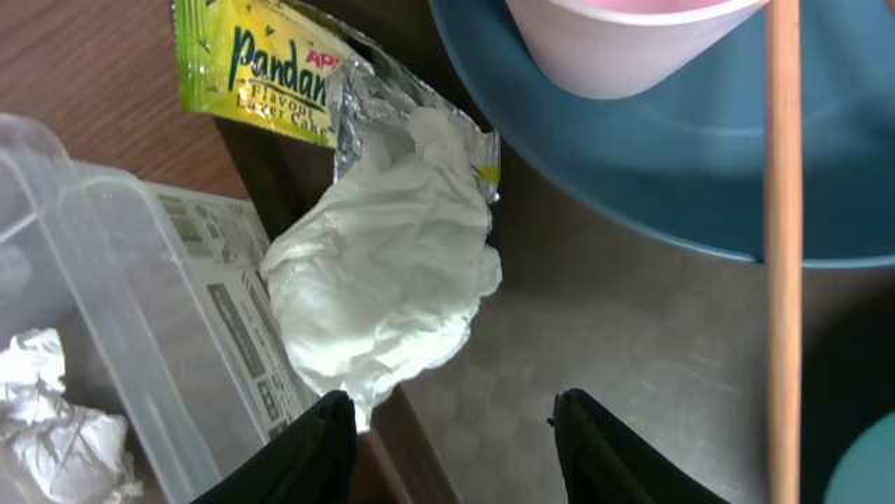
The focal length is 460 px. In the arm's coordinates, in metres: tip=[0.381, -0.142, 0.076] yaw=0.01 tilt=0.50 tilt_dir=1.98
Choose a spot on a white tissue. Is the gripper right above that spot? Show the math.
White tissue: pixel (381, 270)
Where the gripper would land: (492, 342)
Error right in the picture ≈ -0.034 m
Error up in the picture ≈ 0.027 m
Picture right, in the arm's axes = (cos(yaw), sin(yaw)) = (cos(0.01), sin(0.01)) = (1.000, 0.010)
Picture up, in the arm's axes = (-sin(yaw), cos(yaw)) = (-0.010, 1.000)
Move = error right × picture right + error up × picture up = -0.034 × (1.000, 0.010) + 0.027 × (-0.010, 1.000) = (-0.034, 0.027) m
Target = tip + move = (0.381, -0.142) + (-0.034, 0.027) = (0.347, -0.115) m
Length of the move = √((-0.034)² + 0.027²) = 0.043 m
Lined up (within 0.02 m)? 0.043 ≥ 0.02, so no
